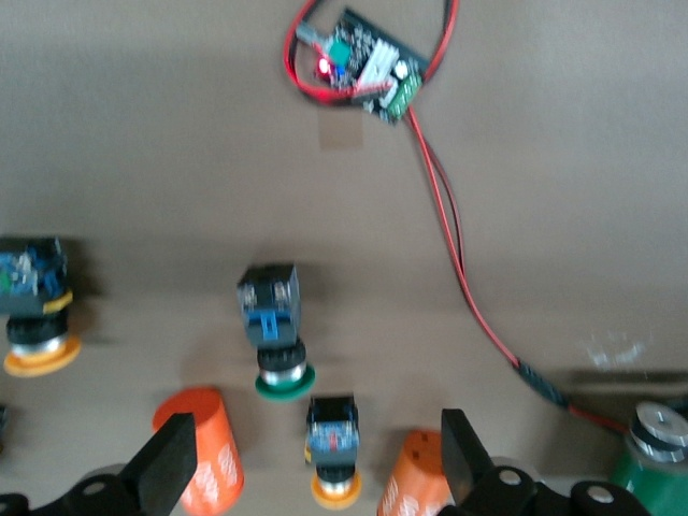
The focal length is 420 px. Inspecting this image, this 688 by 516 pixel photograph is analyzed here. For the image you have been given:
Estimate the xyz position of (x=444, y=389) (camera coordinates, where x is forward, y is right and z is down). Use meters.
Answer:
(0.307, 0.072, 0.094)

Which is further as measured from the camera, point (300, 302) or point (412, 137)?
point (300, 302)

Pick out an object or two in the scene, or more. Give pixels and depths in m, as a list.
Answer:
- green button (276, 328): 0.237 m

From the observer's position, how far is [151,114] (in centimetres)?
21.9

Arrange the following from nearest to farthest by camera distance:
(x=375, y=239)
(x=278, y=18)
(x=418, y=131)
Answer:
(x=278, y=18) < (x=418, y=131) < (x=375, y=239)

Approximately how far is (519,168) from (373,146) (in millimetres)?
85

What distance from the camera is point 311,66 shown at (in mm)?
205

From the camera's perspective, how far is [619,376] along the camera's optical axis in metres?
0.30

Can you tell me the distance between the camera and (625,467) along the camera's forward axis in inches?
10.31

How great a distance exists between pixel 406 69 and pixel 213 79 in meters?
0.10

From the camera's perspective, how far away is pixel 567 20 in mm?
204

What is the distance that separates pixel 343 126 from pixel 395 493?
0.26 metres

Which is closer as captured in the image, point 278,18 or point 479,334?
point 278,18

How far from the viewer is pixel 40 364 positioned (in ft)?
0.82

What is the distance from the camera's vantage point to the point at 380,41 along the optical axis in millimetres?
199

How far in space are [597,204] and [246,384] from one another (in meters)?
0.26

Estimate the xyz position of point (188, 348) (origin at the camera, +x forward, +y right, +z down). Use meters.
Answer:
(0.286, -0.109, 0.059)

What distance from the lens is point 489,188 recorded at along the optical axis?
0.790ft
